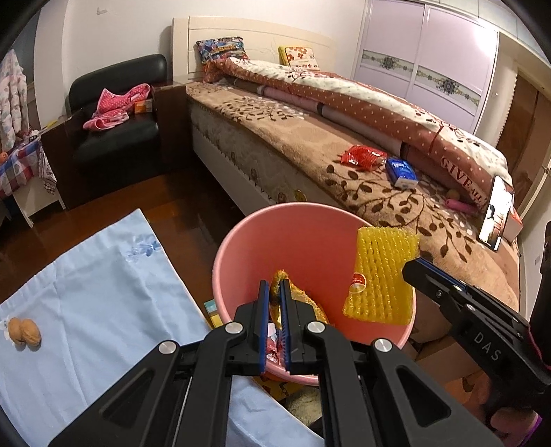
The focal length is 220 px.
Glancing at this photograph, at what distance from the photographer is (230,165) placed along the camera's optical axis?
2.725 feet

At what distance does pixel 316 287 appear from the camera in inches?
14.60

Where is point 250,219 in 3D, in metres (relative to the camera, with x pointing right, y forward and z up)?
(-0.029, 0.252, 0.004)

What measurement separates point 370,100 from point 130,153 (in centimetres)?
118.1

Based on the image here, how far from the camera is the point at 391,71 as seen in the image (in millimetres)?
1883

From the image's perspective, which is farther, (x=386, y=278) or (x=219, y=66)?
(x=219, y=66)

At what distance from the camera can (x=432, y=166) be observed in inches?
16.66

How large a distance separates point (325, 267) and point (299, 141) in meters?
0.329

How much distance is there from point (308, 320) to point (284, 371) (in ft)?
0.284

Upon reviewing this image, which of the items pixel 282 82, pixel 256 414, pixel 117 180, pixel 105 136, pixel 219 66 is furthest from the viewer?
pixel 219 66

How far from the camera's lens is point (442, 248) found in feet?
0.937

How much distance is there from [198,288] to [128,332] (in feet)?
2.000

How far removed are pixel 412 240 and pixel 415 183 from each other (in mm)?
302

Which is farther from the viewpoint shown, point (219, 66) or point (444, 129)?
point (219, 66)

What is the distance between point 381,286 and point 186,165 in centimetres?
134.8

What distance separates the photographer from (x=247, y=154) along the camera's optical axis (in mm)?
688

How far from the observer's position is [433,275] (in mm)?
122

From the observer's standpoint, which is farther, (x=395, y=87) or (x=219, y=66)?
(x=395, y=87)

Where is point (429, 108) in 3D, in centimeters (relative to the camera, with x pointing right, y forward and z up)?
(173.2, 171.4, 132.8)

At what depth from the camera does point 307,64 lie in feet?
5.342

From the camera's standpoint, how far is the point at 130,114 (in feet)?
3.436

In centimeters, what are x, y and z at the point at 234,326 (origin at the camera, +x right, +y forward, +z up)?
(-1.6, 7.9, -4.1)

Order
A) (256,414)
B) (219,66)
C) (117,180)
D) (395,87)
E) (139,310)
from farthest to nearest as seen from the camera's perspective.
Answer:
(395,87) → (219,66) → (117,180) → (139,310) → (256,414)
